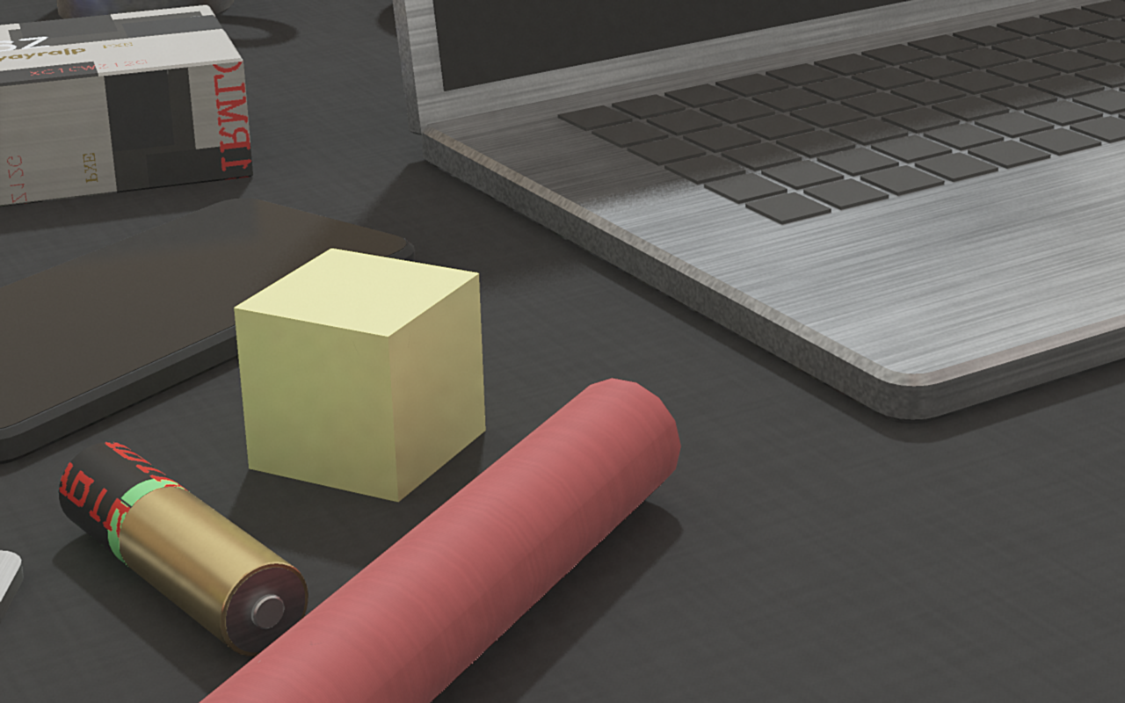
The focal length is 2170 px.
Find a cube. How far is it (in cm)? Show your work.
Location: (361, 372)
Opposite edges: (241, 380), (483, 370)
Apparent size = sqrt((483 - 241)^2 + (380 - 370)^2) = 242 px
Physical size ≈ 5.2 cm
Depth = focal length * physical size / apparent size = 2170 * 5.2 / 242 = 46.6 cm
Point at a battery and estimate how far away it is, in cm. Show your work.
Location: (184, 547)
Opposite edges: (151, 583), (211, 508)
Apparent size = sqrt((211 - 151)^2 + (583 - 508)^2) = 96 px
Physical size ≈ 1.8 cm
Depth = focal length * physical size / apparent size = 2170 * 1.8 / 96 = 40.7 cm
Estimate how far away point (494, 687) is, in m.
0.381
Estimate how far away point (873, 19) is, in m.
0.717
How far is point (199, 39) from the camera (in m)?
0.642
